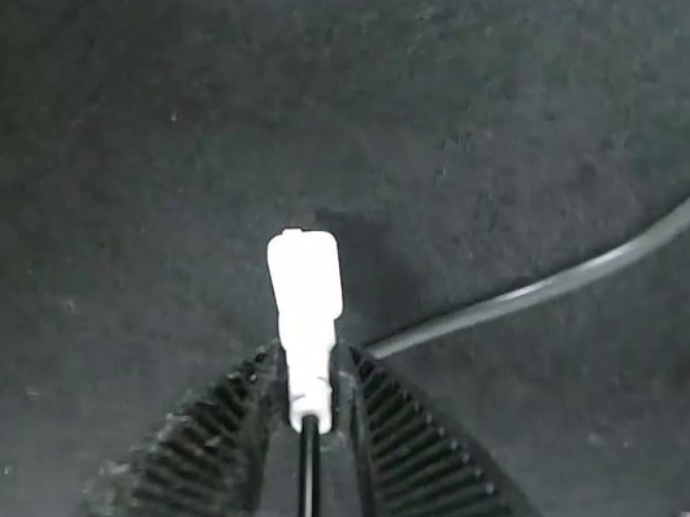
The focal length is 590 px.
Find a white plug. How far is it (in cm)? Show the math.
Pixel: (304, 287)
Endpoints: (299, 228), (321, 425)
Size in pixels = sqrt((321 - 299)^2 + (425 - 228)^2) = 198 px
Actual size ≈ 4.2 cm
Depth = focal length * actual size / size in pixels = 590 * 4.2 / 198 = 12.5 cm
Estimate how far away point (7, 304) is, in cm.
15.9
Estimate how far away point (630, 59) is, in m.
0.118
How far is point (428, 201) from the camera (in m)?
0.136
